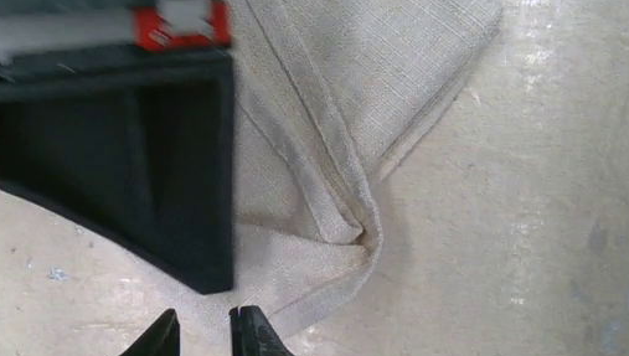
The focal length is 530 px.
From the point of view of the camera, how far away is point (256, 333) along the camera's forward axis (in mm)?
123

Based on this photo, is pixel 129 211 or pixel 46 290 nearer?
pixel 129 211

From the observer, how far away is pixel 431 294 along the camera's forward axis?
20.5cm

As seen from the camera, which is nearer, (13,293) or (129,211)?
(129,211)

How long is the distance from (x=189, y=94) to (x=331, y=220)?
90mm

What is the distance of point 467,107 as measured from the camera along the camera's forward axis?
0.652ft

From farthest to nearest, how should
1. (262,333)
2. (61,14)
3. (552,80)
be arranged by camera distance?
(552,80) → (262,333) → (61,14)

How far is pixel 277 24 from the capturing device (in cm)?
19.7

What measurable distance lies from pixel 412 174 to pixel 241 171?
0.063 m

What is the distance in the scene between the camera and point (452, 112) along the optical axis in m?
0.199

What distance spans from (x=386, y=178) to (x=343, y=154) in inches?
0.71

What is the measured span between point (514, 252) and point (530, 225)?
0.011m

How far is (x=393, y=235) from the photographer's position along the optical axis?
0.668 ft

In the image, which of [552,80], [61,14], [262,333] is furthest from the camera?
[552,80]

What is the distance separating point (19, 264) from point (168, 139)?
12.4 centimetres

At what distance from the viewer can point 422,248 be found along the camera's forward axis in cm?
20.4

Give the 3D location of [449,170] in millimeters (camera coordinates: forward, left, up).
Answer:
(201, -48, 2)

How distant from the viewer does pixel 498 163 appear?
200mm

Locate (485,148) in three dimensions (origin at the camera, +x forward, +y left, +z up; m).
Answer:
(0.200, -0.059, 0.010)

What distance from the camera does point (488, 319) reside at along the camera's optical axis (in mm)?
205

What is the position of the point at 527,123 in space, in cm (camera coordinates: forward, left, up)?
(19.8, -7.3, 1.8)

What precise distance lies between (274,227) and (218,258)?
4.8 cm

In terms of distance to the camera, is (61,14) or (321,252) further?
(321,252)
